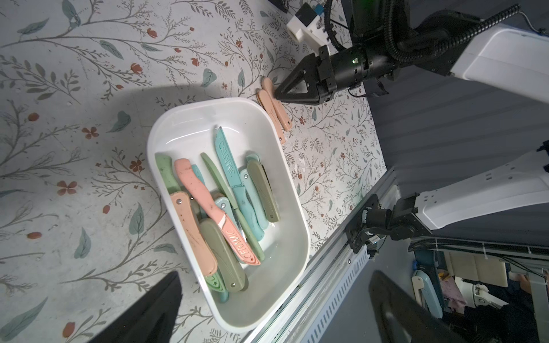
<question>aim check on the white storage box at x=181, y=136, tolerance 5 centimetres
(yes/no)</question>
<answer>no</answer>
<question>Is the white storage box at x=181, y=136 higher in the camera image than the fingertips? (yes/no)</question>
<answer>Yes.</answer>
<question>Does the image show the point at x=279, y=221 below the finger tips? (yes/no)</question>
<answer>No.</answer>
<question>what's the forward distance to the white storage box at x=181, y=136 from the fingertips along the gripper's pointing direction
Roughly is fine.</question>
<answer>It's 0.18 metres.</answer>
